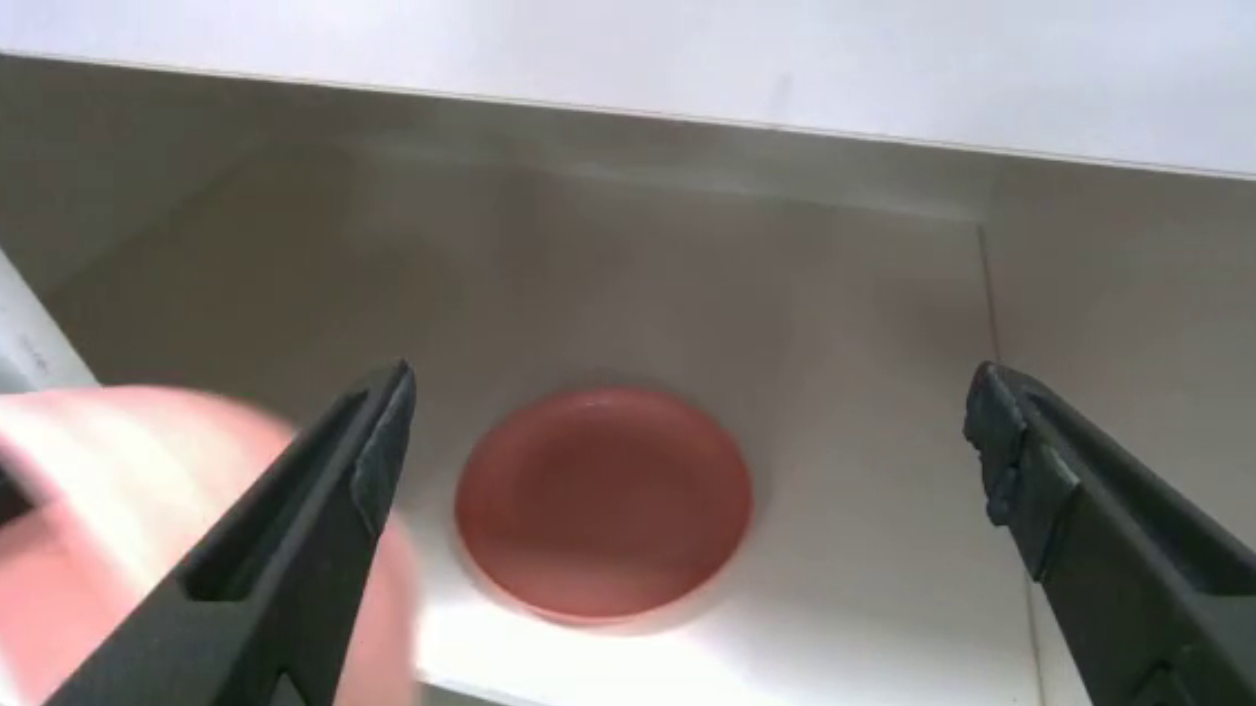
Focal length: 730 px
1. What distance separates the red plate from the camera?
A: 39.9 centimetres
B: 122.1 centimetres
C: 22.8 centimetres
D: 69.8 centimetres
A
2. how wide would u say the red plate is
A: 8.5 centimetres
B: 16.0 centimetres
B
